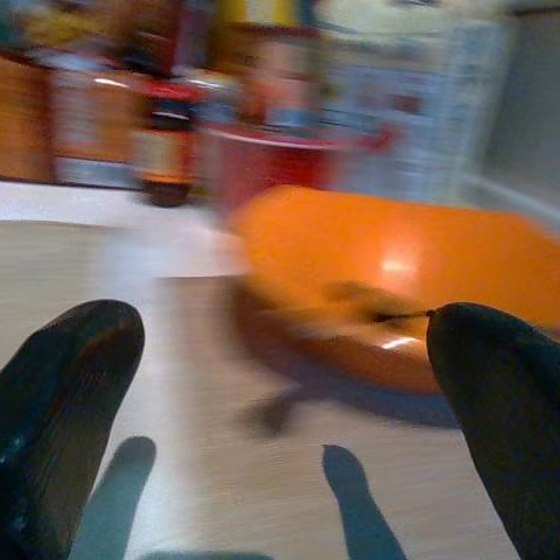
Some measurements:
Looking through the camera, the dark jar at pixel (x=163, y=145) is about 45 centimetres away.
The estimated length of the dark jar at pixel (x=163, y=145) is 11 centimetres.
